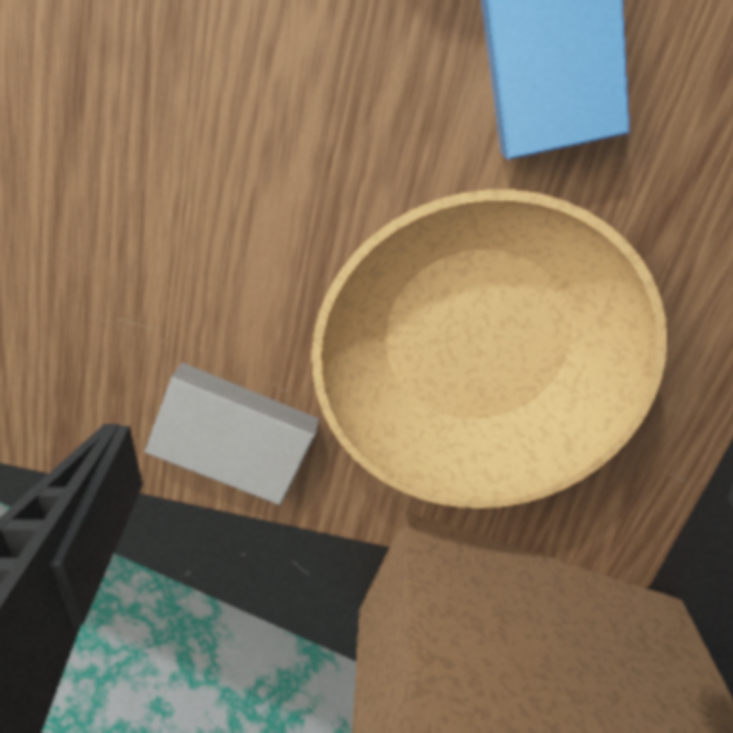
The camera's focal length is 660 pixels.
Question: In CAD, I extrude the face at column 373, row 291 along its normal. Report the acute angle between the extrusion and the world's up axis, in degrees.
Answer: 41

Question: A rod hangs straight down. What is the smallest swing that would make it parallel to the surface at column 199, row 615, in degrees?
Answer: 0

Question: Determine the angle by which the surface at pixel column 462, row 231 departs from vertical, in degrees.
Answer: 50

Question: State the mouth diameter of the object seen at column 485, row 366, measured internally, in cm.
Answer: 11.0

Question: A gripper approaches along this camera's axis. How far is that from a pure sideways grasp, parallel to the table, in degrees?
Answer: 64

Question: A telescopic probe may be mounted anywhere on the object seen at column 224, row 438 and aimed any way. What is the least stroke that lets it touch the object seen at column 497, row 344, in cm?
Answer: 2.0

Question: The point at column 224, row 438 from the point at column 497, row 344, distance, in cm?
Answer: 11.0

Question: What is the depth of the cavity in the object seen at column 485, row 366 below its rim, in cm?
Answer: 2.3

